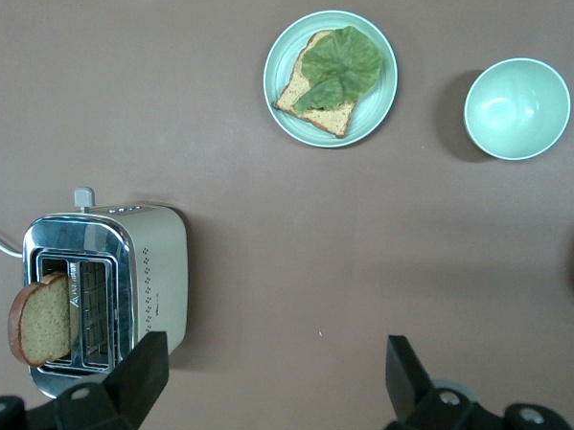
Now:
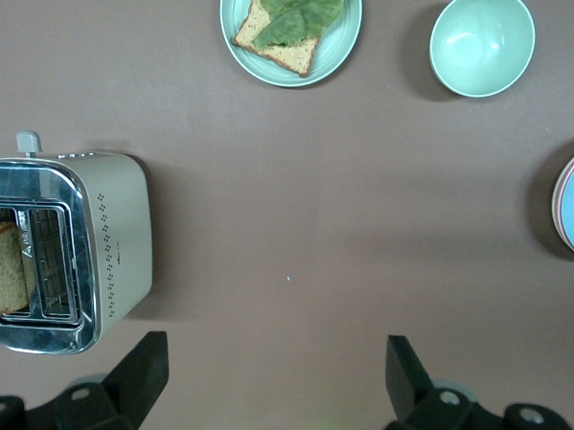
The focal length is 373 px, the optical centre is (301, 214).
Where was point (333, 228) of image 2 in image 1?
[367, 285]
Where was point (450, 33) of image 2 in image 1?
[484, 99]
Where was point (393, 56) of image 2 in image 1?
[427, 119]
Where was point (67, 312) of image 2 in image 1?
[106, 362]
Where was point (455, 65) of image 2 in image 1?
[490, 128]
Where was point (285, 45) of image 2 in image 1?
[323, 109]
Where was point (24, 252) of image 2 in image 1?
[71, 301]
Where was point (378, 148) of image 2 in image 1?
[413, 207]
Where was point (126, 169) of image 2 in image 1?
[169, 223]
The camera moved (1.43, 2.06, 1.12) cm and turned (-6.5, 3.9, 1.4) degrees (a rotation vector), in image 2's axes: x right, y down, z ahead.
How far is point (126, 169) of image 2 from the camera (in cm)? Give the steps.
In image 1: (169, 223)
Lens distortion: small
Without the rotation = (169, 223) rotated by (6.5, -3.9, -1.4) degrees = (139, 184)
Parallax in y = 184 - 169 = 15 px
Pixels from centre = 184 - 214 = -30 px
Depth = (focal length * move down - pixels from centre * move ahead) / parallax = (373 * 2.06 - (-30) * 1.12) / 15 = (768.38 - (-33.6)) / 15 = 801.98 / 15 = 53.5 cm
